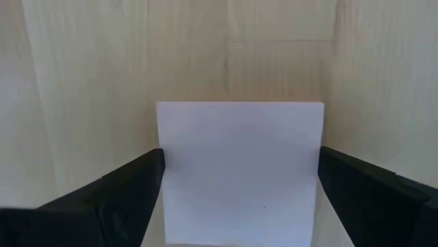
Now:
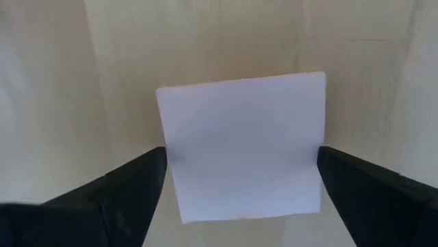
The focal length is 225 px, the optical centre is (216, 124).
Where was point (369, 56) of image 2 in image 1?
[309, 58]
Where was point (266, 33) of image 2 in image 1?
[201, 31]
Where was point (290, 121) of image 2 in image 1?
[227, 122]
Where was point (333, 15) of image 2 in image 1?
[268, 15]
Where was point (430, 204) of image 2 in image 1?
on the gripper
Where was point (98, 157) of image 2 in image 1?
[35, 155]
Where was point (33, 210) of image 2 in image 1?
on the gripper
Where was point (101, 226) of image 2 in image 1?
on the gripper
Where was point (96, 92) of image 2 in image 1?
[34, 86]
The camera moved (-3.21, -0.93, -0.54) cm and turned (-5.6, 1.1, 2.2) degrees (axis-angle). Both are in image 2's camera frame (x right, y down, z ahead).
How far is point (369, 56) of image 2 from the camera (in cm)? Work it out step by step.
Same point in image 1: (309, 58)
Lens distortion: small
Corrected for the turn = (309, 58) rotated by (5.6, -1.1, -2.2) degrees = (304, 30)
Disparity in x = 304 − 369 = -65 px
Pixels from centre = 304 − 216 = 88 px
Depth = (focal length × move right − pixels from centre × move ahead) / disparity = (225 × (-3.21) − 88 × (-0.54)) / (-65) = (-722.25 − (-47.52)) / (-65) = -674.73 / (-65) = 10.4 cm
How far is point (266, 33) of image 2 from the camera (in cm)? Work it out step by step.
Same point in image 1: (201, 31)
Lens distortion: small
Corrected for the turn = (201, 31) rotated by (5.6, -1.1, -2.2) degrees = (192, 5)
Disparity in x = 192 − 266 = -74 px
Pixels from centre = 192 − 216 = -24 px
Depth = (focal length × move right − pixels from centre × move ahead) / disparity = (225 × (-3.21) − (-24) × (-0.54)) / (-74) = (-722.25 − 12.96) / (-74) = -735.21 / (-74) = 9.9 cm
